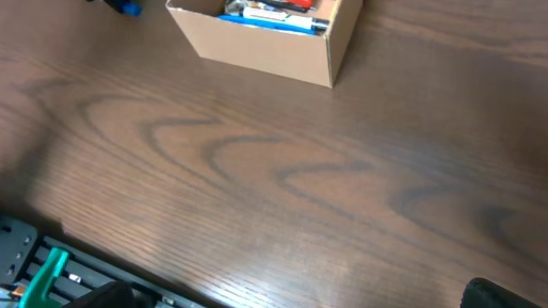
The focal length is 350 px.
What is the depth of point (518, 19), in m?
0.423
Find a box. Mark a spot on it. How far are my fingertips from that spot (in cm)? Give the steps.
Where the fingertips would meet: at (293, 305), depth ≈ 9.5 cm
Box: at (299, 57), depth ≈ 38.9 cm
Forward = object depth − fingertip depth = 38.9 − 9.5 = 29.4 cm
Right of the fingertips ≈ 0.5 cm
Down from the fingertips ≈ -17.2 cm
Total distance = √(forward² + right² + down²) = √(29.4² + 0.5² + (-17.2)²) = 34.1 cm
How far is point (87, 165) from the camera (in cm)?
45.4
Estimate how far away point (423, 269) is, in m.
0.361
